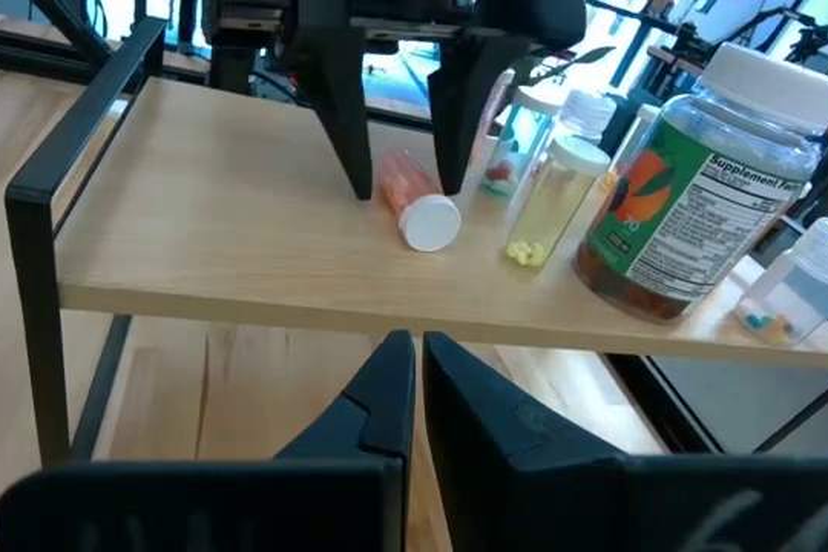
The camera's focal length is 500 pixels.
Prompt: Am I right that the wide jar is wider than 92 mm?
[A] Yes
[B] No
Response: [B] No

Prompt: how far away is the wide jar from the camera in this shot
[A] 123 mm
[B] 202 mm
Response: [B] 202 mm

